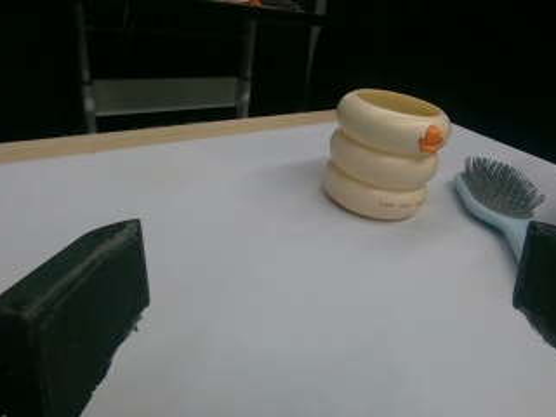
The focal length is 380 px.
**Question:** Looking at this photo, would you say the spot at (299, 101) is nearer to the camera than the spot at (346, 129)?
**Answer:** Nope

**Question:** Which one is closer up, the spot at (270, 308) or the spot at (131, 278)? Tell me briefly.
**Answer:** The closer one is the spot at (131, 278).

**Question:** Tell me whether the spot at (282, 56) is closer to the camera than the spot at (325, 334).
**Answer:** Nope

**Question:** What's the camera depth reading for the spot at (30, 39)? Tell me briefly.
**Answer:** 115.1 centimetres.

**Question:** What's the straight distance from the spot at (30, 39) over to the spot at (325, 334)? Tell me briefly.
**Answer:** ~133.1 centimetres

